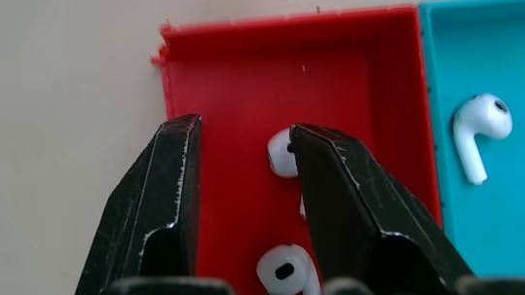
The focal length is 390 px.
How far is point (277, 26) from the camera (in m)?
0.11
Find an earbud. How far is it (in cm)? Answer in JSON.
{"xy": [483, 116], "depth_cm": 12.9}
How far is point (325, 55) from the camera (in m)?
0.13
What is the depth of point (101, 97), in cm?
12.9
